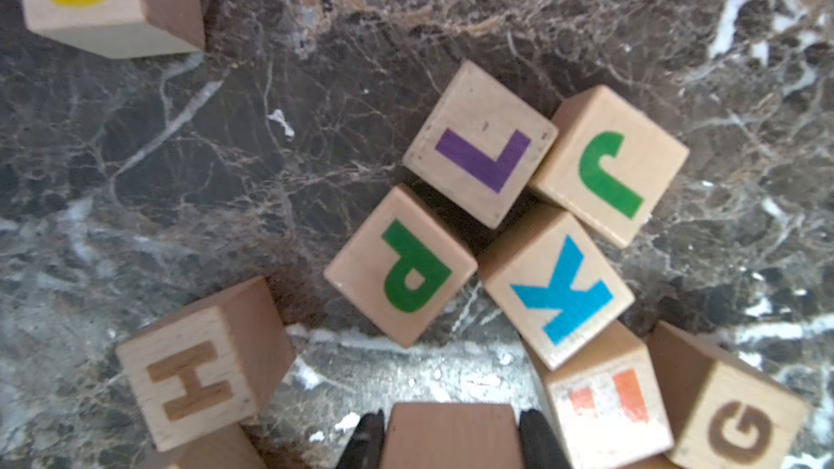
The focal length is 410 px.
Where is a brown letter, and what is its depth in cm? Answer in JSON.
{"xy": [178, 365], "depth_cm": 10.6}
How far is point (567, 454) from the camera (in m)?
0.111
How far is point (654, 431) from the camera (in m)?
0.110
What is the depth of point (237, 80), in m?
0.130
